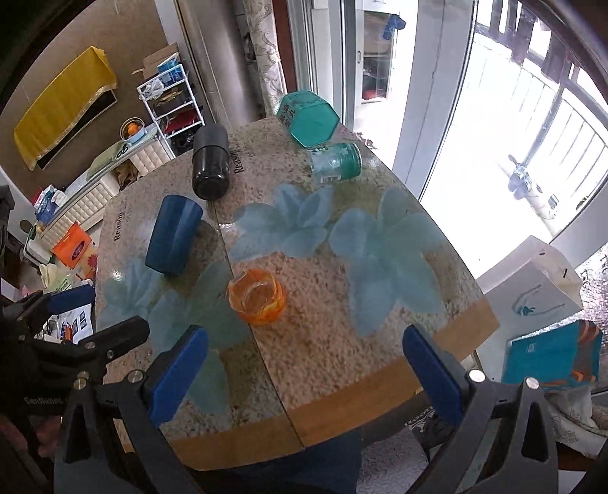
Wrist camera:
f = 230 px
1. Is the spot at pixel <392, 175> nearer to the point the photo was taken from than the spot at pixel <441, 254>? Return a boolean.
False
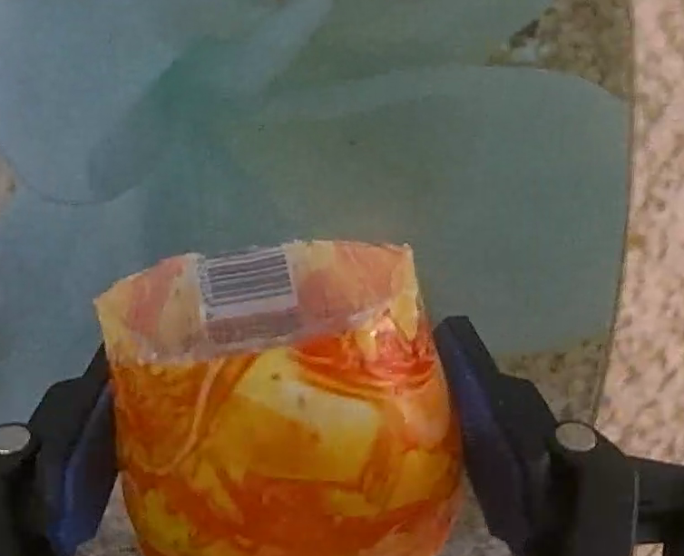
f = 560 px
2. Is the spot at pixel <160, 312> nearer to the point the photo was taken from than the spot at pixel <172, 21>? Return a boolean.
True
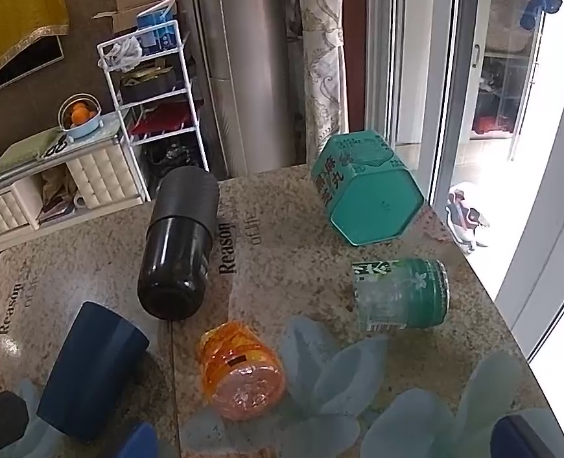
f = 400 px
3. Is the spot at pixel <498, 395> nearer to the point the photo was taken from than the spot at pixel <44, 105>? Return a boolean.
True
